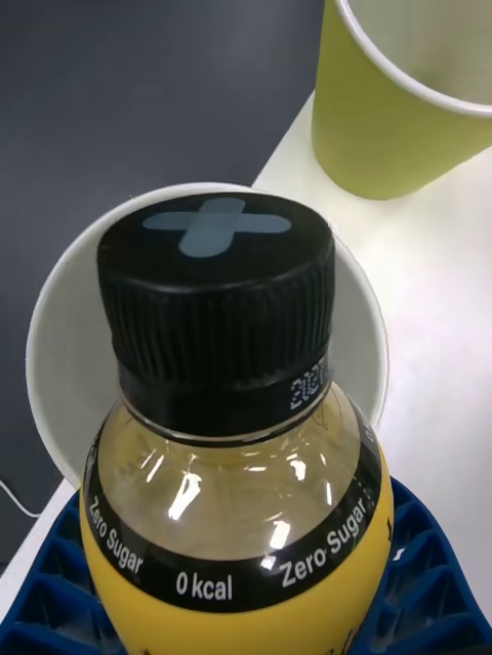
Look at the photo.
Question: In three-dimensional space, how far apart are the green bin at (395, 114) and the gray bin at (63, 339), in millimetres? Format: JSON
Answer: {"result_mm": 261}

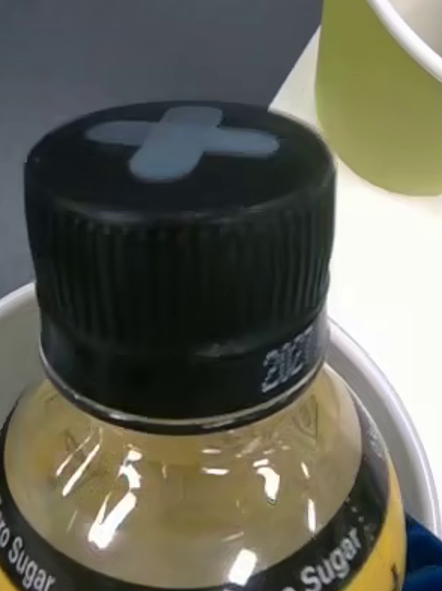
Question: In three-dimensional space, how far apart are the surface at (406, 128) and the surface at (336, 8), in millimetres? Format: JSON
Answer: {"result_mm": 66}

